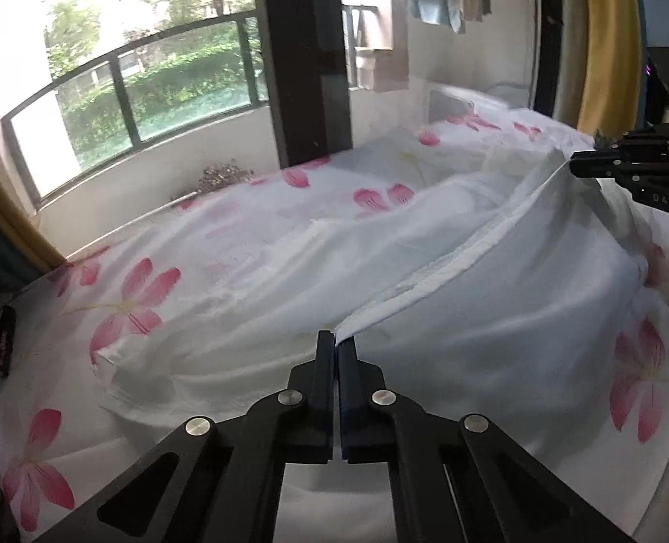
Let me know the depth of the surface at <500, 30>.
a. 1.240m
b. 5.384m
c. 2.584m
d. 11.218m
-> a
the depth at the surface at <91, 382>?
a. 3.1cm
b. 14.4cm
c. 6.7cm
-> b
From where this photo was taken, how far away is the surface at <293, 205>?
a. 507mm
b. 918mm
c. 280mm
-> c
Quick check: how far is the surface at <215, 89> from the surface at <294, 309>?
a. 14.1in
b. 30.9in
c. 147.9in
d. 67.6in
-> d
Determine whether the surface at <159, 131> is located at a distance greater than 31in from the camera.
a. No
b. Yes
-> b
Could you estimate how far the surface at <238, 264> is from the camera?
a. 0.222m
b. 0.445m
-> a
